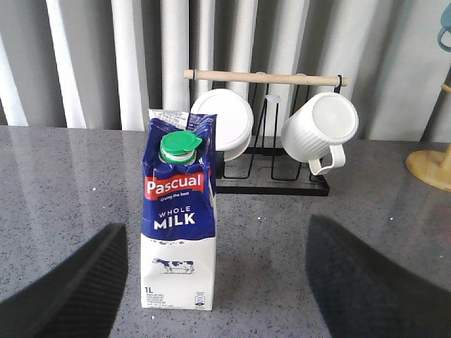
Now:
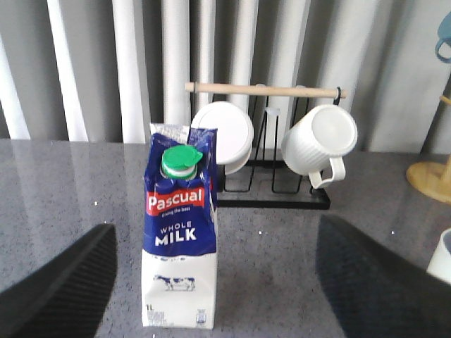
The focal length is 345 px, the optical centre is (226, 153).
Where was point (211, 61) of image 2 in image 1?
[210, 47]
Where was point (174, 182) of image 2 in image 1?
[173, 166]
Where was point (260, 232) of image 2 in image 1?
[259, 218]
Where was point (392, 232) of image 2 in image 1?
[391, 218]
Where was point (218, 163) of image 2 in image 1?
[217, 149]
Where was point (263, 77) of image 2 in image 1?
[263, 66]
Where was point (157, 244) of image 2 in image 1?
[156, 228]
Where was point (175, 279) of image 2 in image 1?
[174, 263]
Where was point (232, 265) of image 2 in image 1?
[231, 250]
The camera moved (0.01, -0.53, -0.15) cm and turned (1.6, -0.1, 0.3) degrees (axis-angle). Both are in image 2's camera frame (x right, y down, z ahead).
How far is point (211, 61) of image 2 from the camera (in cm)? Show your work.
In image 1: (210, 47)
Lens distortion: small
Without the rotation = (210, 47) rotated by (-1.6, 0.1, -0.3) degrees = (210, 58)
Parallax in y = 58 - 61 = -3 px, too small to triangulate
Depth ≈ 63.1 cm
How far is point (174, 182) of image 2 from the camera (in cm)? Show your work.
In image 1: (173, 166)
Lens distortion: small
Without the rotation = (173, 166) rotated by (-1.6, 0.1, -0.3) degrees = (174, 176)
Parallax in y = 176 - 182 = -6 px, too small to triangulate
Depth ≈ 28.8 cm
